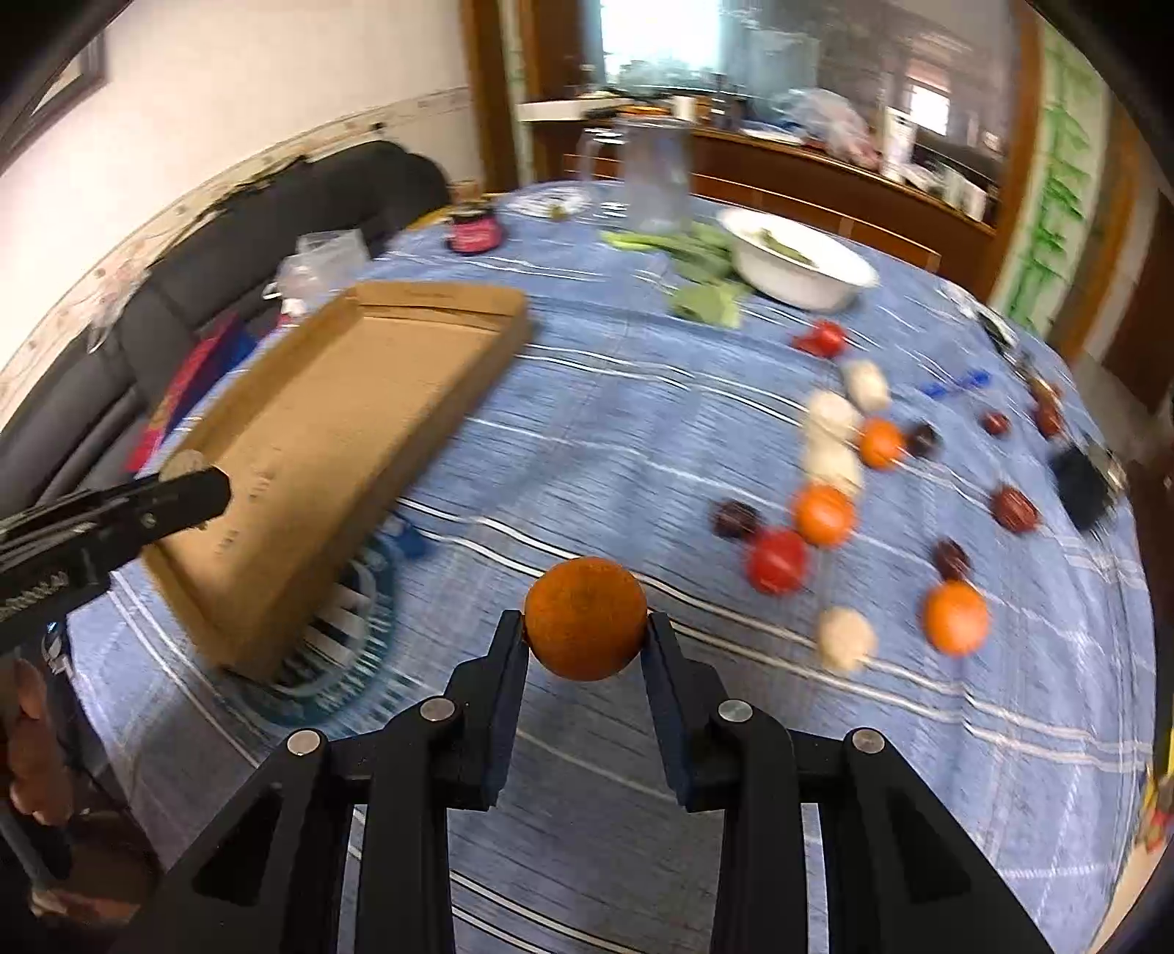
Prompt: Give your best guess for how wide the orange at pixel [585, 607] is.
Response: The width across the orange at pixel [585, 607] works out to 3.2cm.

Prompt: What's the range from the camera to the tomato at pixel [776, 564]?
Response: From the viewpoint of this photo, the tomato at pixel [776, 564] is 18.4cm away.

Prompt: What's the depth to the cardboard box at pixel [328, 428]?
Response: The z-distance from the camera to the cardboard box at pixel [328, 428] is 28.1cm.

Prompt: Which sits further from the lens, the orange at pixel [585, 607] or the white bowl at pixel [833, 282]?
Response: Of the two, the white bowl at pixel [833, 282] and the orange at pixel [585, 607], the farther is the white bowl.

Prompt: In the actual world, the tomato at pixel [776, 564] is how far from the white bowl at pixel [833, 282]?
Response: Taking depth into account, the tomato at pixel [776, 564] and the white bowl at pixel [833, 282] are 27.0cm apart.

